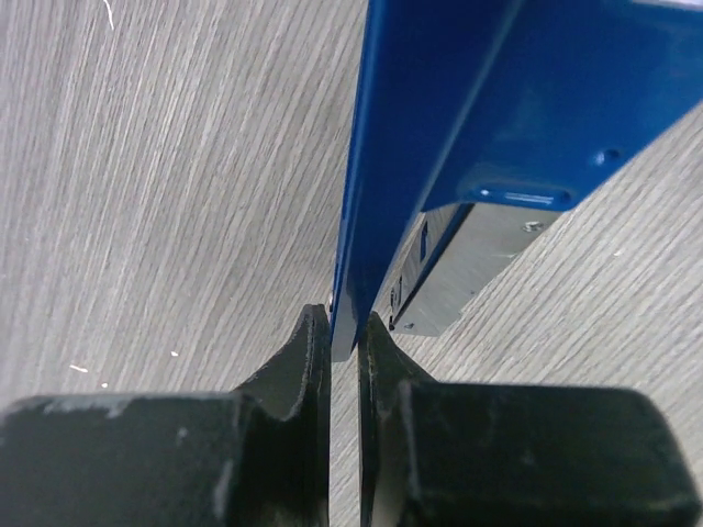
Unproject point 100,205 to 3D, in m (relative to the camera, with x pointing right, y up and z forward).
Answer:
(-0.117, 0.028, 0.199)

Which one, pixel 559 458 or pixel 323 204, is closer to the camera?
pixel 559 458

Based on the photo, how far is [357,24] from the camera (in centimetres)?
14.8

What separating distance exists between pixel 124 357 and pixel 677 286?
24.7 cm

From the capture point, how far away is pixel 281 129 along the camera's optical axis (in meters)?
0.166

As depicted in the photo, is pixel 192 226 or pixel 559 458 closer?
pixel 559 458

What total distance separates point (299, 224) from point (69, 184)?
11.5 centimetres

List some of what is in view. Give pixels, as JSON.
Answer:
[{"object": "grey metal magazine", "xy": [472, 264]}]

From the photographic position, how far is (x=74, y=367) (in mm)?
237

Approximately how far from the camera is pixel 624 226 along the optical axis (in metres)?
0.145

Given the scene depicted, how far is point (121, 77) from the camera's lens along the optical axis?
177mm

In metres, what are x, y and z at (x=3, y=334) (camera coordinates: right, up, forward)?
(-0.199, -0.039, 0.244)

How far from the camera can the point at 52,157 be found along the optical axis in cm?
19.8

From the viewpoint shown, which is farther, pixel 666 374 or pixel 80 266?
pixel 80 266

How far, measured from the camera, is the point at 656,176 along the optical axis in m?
0.138

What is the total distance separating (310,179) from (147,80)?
0.079 m

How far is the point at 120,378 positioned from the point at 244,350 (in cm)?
8.2

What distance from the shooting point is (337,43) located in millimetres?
151
